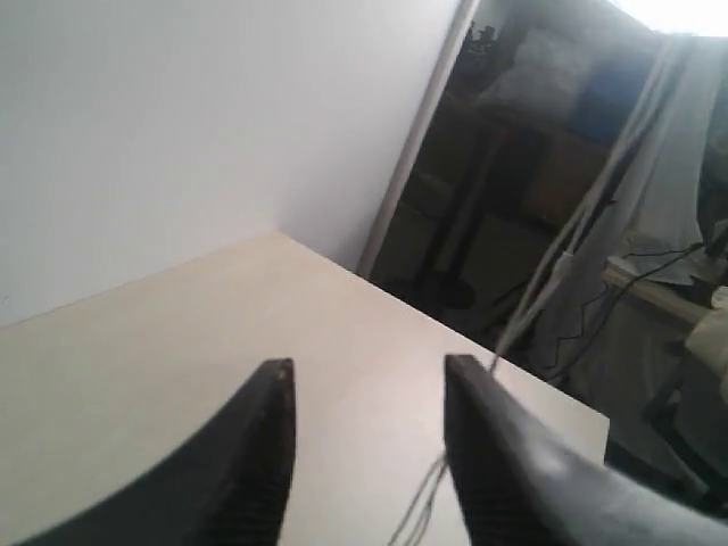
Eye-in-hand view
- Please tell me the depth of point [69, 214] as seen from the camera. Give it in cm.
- ~66.8 cm.
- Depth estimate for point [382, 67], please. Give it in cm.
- ~118.6 cm.
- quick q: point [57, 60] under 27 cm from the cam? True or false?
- False.
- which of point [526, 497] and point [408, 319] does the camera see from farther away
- Point [408, 319].
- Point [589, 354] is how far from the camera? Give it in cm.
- ~214.4 cm.
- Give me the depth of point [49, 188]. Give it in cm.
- ~62.5 cm.
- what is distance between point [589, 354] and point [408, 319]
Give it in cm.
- ~141.8 cm.
